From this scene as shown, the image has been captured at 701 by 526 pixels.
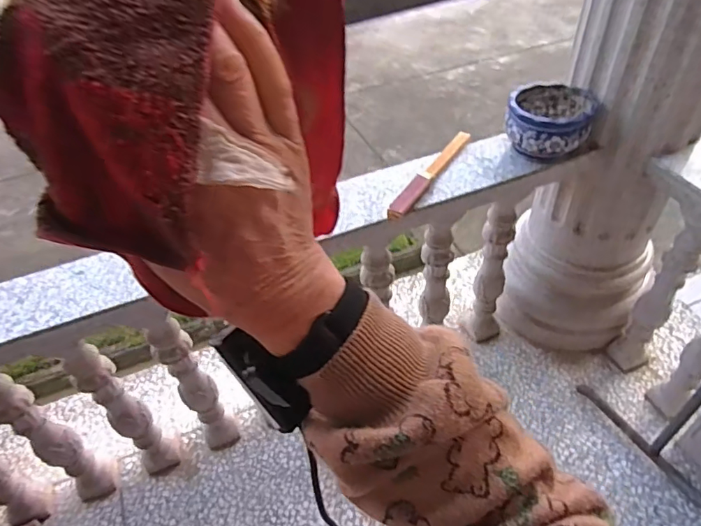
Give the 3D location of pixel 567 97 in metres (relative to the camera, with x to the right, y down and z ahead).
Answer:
(0.564, -0.420, 1.312)

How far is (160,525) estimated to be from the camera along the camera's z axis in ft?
4.645

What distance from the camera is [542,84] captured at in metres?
1.337

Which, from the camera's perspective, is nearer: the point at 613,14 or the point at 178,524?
the point at 613,14

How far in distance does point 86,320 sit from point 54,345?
0.101 meters

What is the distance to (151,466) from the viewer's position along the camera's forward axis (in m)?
1.531

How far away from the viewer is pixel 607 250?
1541 mm

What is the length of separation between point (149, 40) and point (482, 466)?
0.250 metres

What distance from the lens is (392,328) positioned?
10.50 inches

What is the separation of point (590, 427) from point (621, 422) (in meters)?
0.091

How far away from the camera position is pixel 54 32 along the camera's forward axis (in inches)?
6.63

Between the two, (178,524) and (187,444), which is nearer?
(178,524)

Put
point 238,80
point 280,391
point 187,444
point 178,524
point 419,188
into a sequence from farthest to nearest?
point 187,444
point 178,524
point 419,188
point 280,391
point 238,80

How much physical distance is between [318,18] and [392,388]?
17.5 cm

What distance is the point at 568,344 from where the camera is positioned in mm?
1725

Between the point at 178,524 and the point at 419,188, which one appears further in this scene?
the point at 178,524

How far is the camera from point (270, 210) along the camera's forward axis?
8.50 inches

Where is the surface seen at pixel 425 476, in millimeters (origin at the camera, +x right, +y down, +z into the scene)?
(42, 119, 262)

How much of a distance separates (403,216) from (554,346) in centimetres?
92.2

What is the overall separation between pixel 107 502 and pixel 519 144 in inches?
61.94

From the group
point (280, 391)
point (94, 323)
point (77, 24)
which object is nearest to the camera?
point (77, 24)

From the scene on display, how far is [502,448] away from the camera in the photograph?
0.270m

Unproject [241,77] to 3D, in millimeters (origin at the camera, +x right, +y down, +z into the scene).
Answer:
(-40, -68, 195)
